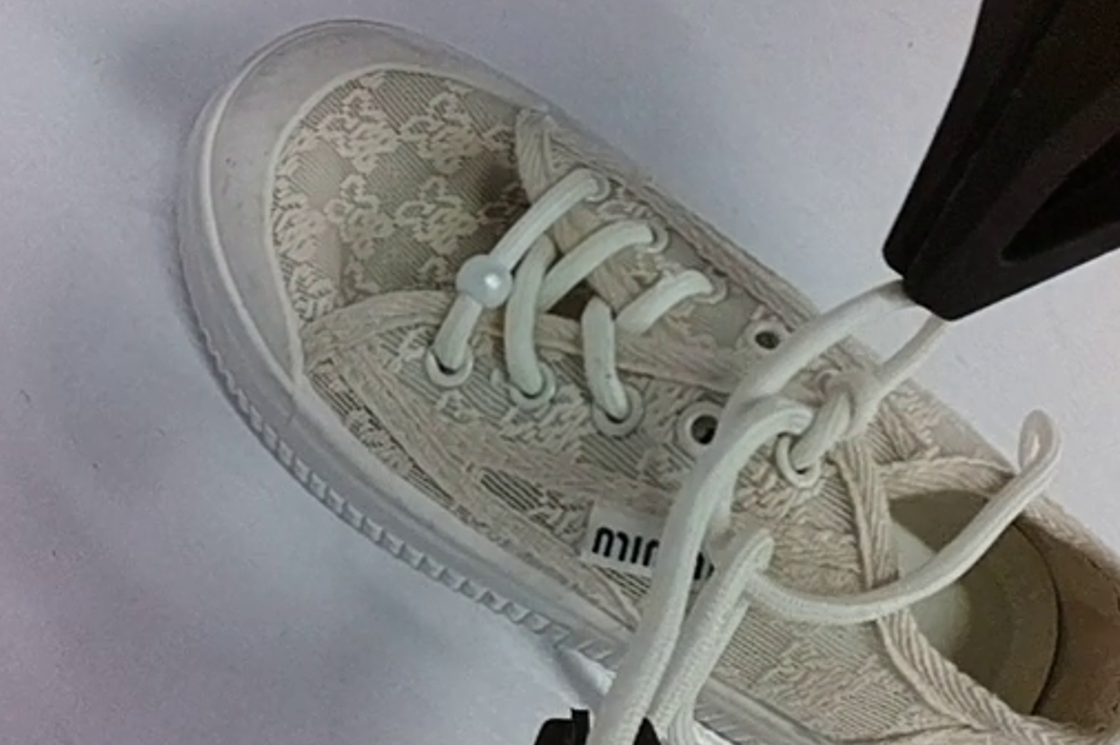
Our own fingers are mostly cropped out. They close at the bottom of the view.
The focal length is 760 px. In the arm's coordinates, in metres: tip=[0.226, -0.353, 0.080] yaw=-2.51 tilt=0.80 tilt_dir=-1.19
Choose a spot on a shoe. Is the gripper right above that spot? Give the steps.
Shoe: at (522, 371)
Where the gripper would land: (524, 684)
Offset right in the image ≈ -0.009 m
Offset up in the image ≈ 0.059 m
Image right, in the arm's axes = (cos(yaw), sin(yaw)) = (cos(-2.51), sin(-2.51)) = (-0.807, -0.590)
Image up, in the arm's axes = (-sin(yaw), cos(yaw)) = (0.590, -0.807)
Move = offset right * image right + offset up * image up = -0.009 * (-0.807, -0.590) + 0.059 * (0.590, -0.807) = (0.042, -0.042) m
New position = tip + move = (0.226, -0.353) + (0.042, -0.042) = (0.268, -0.395) m
Distance to move = sqrt(0.042^2 + (-0.042)^2) = 0.059 m
Lined up (within 0.02 m)? 0.059 >= 0.02, so no
